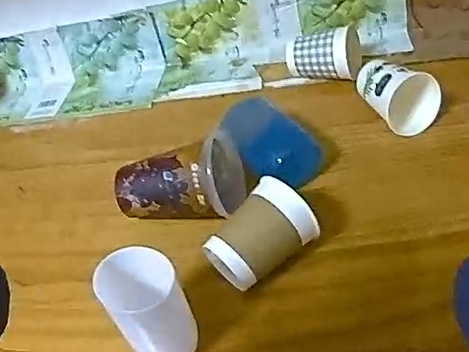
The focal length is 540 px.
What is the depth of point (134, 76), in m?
0.807
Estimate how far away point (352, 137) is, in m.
0.586
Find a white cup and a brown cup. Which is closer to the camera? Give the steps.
White cup: at (136, 284), depth ≈ 38.3 cm
Brown cup: at (276, 220), depth ≈ 43.1 cm
Depths: 38.3 < 43.1
Answer: white cup
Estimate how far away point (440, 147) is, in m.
0.542
